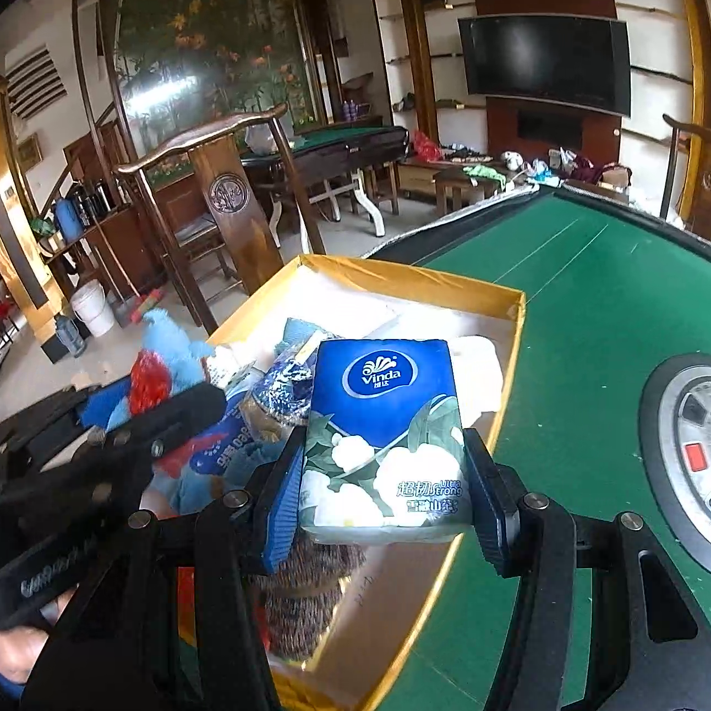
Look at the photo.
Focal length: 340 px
need width of the blue-topped packet near (383, 473)
Answer: about 49 mm
What is the distance between the camera and the blue-topped packet near (383, 473)?
Answer: about 96 mm
